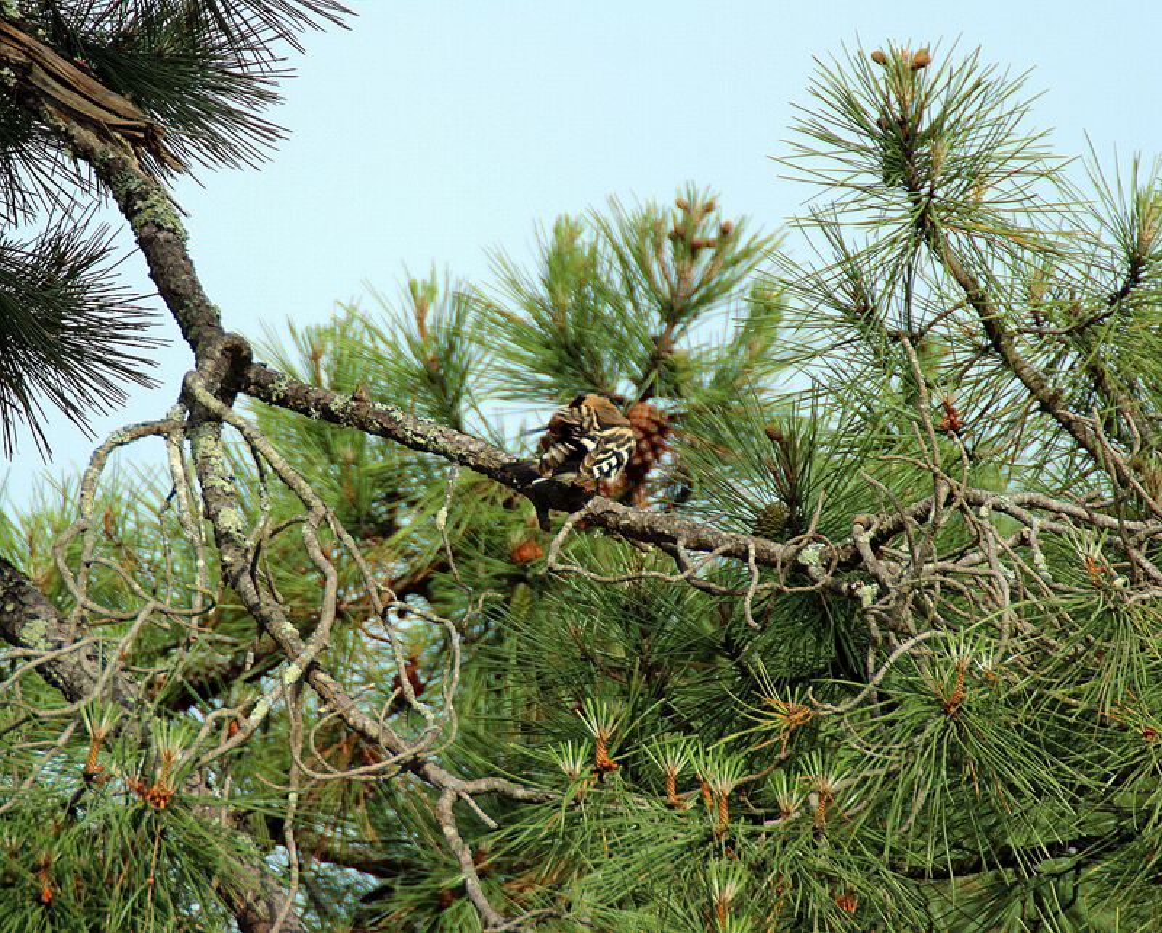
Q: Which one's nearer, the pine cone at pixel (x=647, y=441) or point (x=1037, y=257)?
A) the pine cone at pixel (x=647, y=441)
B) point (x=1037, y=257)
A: B)
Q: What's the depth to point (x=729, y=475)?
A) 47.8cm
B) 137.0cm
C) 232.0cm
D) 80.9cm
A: B)
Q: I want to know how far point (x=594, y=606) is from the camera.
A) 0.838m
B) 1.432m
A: B)
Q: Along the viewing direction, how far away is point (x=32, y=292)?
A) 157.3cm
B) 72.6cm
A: A)
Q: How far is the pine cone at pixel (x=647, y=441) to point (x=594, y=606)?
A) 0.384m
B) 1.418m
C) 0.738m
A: A)
